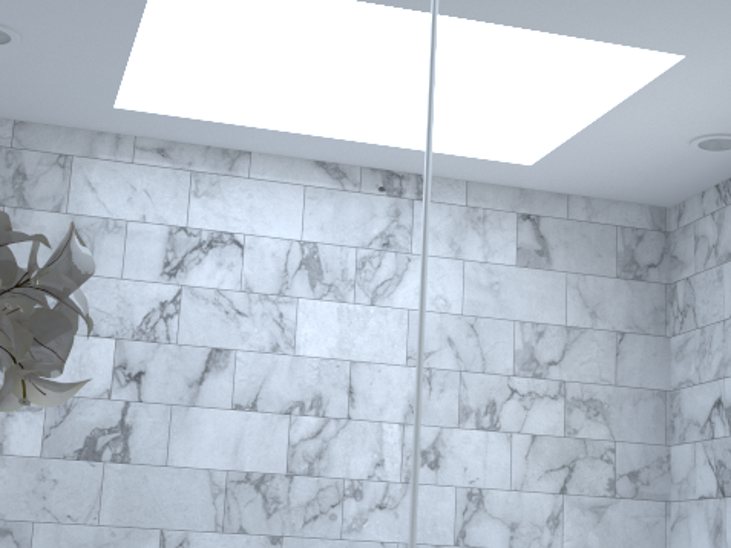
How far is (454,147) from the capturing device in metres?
6.42

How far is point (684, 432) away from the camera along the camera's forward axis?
231 inches

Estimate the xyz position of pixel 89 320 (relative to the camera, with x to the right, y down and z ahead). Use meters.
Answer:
(-0.15, 0.03, 0.76)

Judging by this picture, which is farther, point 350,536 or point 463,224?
point 463,224

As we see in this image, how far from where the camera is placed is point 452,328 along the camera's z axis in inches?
241

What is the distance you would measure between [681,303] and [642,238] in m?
0.40

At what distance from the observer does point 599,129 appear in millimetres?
6178

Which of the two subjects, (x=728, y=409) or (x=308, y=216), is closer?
(x=728, y=409)

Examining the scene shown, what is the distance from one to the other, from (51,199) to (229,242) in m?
0.85

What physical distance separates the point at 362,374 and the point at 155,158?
4.85 ft

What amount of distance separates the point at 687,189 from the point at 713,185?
0.12 meters

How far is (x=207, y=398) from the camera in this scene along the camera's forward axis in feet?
19.3

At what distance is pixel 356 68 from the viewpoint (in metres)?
6.58

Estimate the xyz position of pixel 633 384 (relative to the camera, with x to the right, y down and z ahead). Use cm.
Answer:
(120, 49, 605)

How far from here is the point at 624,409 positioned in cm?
598

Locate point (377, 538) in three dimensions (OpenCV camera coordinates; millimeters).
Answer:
(50, 1076, 5548)

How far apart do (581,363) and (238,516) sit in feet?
5.51

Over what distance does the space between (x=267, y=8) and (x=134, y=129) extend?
899mm

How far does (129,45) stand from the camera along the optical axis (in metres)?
6.12

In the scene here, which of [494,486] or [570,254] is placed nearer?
[494,486]

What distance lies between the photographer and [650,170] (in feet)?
20.8
